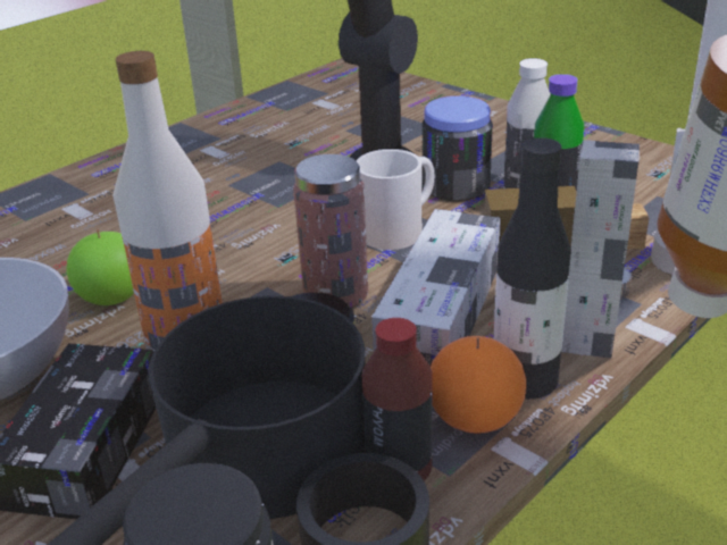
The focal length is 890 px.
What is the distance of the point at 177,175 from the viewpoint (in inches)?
28.58

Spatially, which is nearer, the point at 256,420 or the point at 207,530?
the point at 207,530

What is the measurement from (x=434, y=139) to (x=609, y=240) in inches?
13.82

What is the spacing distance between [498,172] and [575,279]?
0.398m

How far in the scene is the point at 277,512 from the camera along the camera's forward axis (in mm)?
680

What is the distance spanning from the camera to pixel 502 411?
71.7 centimetres

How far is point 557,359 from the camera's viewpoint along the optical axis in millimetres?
778

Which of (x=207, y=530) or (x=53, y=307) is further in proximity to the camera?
(x=53, y=307)

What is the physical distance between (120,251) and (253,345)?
206mm

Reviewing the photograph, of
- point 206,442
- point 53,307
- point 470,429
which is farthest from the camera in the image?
point 53,307

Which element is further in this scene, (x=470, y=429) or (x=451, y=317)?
(x=451, y=317)

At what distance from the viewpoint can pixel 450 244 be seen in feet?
2.915

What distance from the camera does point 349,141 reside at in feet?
4.170

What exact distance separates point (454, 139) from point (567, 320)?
318 millimetres

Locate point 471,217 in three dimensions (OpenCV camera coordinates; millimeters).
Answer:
(114, -58, 934)

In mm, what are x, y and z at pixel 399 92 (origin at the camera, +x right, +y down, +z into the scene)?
(44, -220, 1089)

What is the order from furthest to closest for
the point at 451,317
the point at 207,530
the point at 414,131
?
the point at 414,131
the point at 451,317
the point at 207,530

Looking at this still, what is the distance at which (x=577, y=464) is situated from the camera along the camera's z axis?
78.46 inches

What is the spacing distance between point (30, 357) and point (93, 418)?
10.4 cm

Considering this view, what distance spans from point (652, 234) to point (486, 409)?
1.360ft

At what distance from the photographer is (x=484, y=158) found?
1081 mm

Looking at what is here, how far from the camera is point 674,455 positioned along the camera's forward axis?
2.004 meters

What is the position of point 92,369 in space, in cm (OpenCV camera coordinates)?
(-23.2, 8.3, 76.1)
